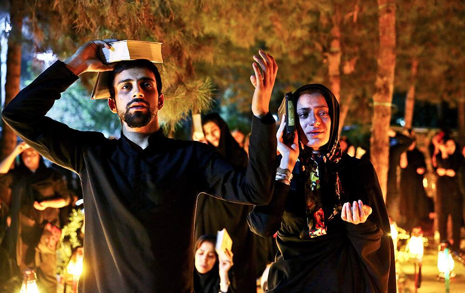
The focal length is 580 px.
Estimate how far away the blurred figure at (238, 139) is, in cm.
1030.5
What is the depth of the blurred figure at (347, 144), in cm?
1046.1
